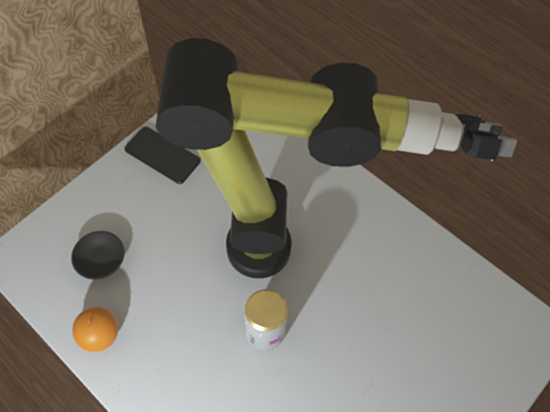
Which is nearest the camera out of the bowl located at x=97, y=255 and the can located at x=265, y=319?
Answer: the can
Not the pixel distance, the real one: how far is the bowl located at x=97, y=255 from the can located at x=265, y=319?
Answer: 357 mm
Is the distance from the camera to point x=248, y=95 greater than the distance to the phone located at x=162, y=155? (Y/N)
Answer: N
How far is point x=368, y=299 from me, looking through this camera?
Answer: 1066 mm
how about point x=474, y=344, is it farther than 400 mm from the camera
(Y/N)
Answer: Y
